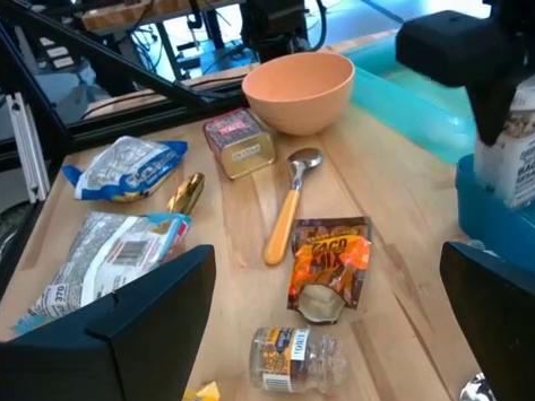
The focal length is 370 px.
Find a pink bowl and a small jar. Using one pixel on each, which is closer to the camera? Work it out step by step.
Pink bowl: at (298, 88), depth ≈ 55.4 cm
Small jar: at (298, 362), depth ≈ 23.6 cm
Comparison: 23.6 < 55.4
Closer to the camera: small jar
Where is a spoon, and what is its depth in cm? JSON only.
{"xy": [305, 158], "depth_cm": 45.7}
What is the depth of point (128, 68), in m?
0.518
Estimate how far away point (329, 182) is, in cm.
42.5
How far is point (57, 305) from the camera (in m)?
0.289
